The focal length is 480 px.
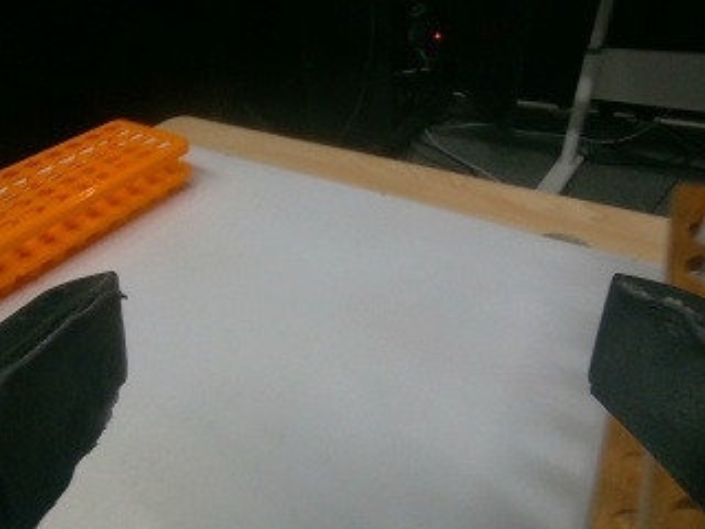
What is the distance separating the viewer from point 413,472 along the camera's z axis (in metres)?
0.24

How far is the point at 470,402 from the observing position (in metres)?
0.27

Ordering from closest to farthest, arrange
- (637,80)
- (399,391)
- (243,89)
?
(399,391) < (637,80) < (243,89)

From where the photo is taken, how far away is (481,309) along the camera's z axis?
0.32 metres

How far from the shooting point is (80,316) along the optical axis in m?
0.07

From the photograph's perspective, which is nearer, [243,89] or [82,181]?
[82,181]

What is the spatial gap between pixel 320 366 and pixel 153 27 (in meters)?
1.24

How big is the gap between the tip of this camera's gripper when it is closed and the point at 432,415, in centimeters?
17.3

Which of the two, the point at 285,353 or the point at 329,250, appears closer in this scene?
the point at 285,353

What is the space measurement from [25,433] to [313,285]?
0.29 meters

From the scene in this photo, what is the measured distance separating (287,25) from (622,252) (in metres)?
1.35

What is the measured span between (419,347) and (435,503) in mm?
96

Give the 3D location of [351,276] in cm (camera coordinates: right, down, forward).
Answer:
(-0.2, 0.9, 35.5)

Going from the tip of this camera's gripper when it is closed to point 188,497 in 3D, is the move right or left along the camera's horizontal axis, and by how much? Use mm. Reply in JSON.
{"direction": "left", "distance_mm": 80}

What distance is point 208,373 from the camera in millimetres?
289

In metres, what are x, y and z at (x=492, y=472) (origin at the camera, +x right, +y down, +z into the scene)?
(0.067, 0.101, 0.237)

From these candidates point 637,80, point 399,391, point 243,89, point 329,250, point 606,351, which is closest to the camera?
point 606,351

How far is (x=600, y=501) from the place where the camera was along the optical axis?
0.21m

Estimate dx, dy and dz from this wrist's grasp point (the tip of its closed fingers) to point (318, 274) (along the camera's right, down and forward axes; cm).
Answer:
(-2.4, -0.1, 24.5)

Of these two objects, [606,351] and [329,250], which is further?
[329,250]

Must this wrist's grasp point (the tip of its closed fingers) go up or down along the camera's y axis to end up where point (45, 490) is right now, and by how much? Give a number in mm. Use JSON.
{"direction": "down", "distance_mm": 23}

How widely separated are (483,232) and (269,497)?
25.5cm

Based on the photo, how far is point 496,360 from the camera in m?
0.29

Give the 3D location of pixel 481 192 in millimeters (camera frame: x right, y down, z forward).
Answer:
(123, -69, 474)

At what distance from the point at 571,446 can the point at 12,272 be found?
39.1 centimetres

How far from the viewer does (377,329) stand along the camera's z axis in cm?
31.2

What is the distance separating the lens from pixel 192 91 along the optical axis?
1.45 m
